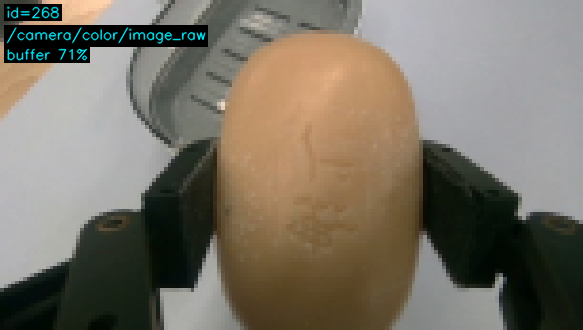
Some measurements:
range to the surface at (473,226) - 72 mm
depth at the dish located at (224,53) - 184 mm
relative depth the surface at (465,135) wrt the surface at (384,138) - 124 mm
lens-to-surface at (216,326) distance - 185 mm
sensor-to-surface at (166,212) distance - 70 mm
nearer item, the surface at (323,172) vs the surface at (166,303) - the surface at (323,172)
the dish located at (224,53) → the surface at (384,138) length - 134 mm
